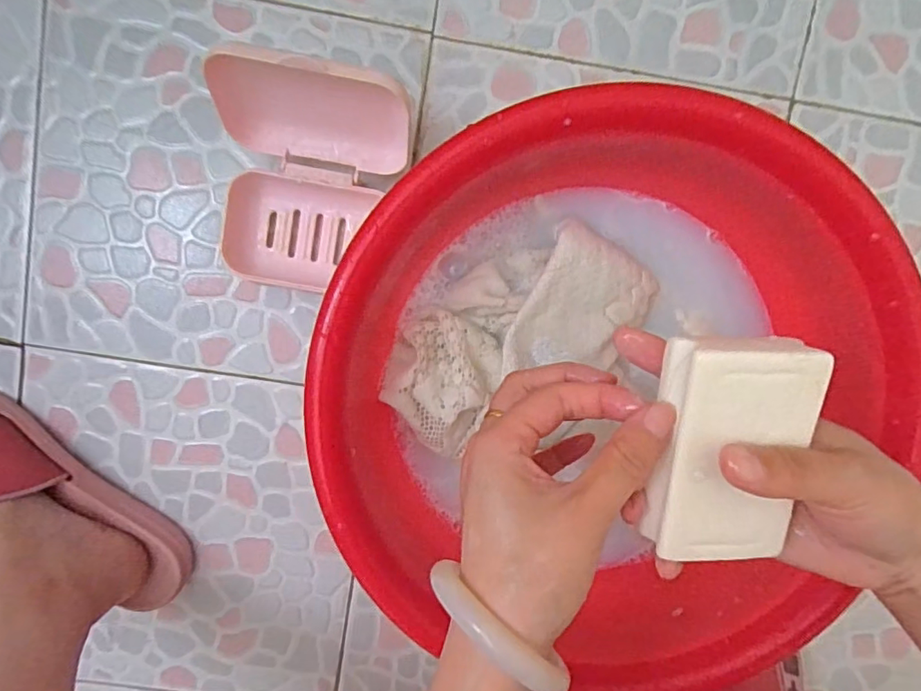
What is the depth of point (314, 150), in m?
0.322
